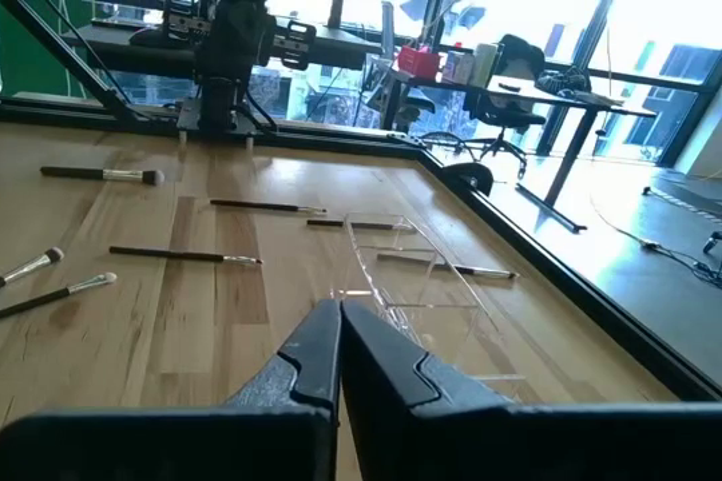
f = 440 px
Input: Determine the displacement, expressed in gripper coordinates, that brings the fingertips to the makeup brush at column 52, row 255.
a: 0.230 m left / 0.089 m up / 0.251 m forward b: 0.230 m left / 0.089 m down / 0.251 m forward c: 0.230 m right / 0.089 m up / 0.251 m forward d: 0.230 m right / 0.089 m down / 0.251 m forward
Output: b: 0.230 m left / 0.089 m down / 0.251 m forward
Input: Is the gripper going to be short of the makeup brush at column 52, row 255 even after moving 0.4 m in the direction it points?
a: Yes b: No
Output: b: No
